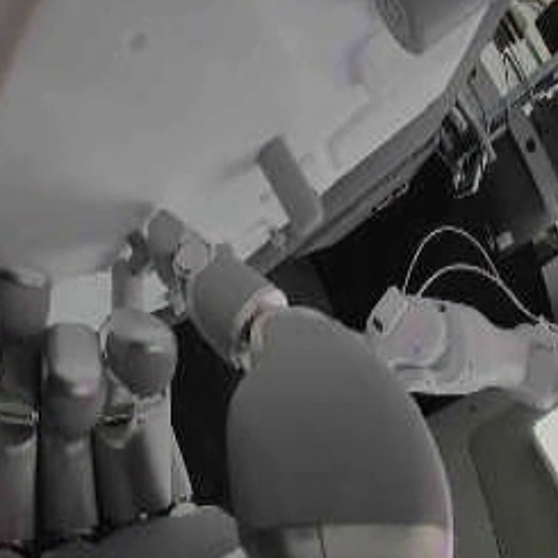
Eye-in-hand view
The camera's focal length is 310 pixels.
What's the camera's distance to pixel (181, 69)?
Maybe 2.7 in.

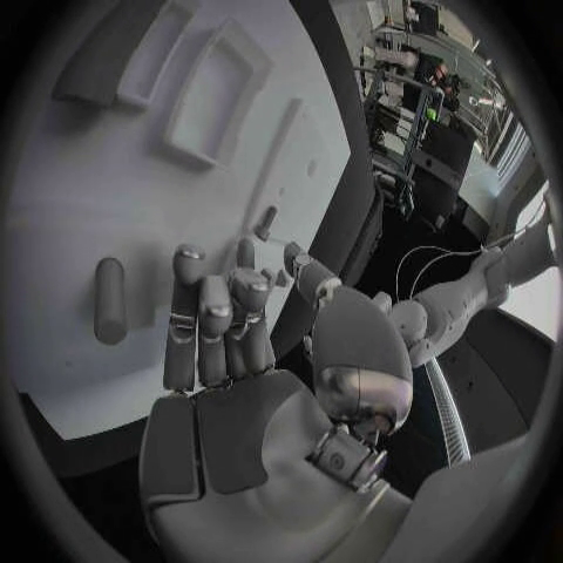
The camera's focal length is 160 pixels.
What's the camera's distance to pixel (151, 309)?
Maybe 4.0 in.

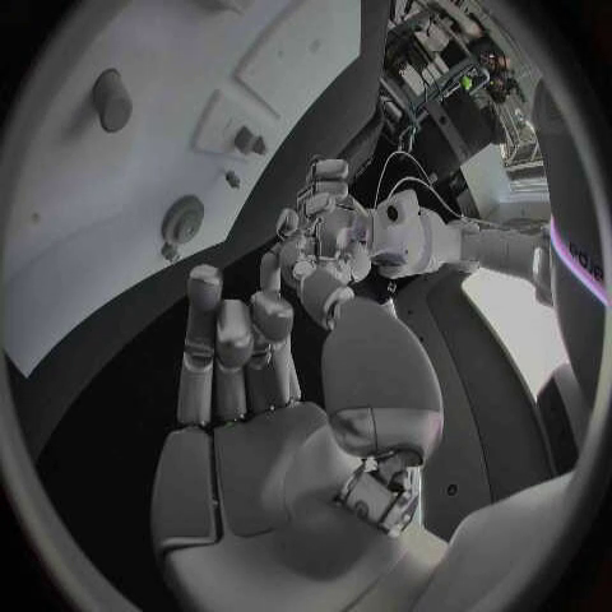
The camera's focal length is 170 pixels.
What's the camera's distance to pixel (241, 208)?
Maybe 12.3 in.

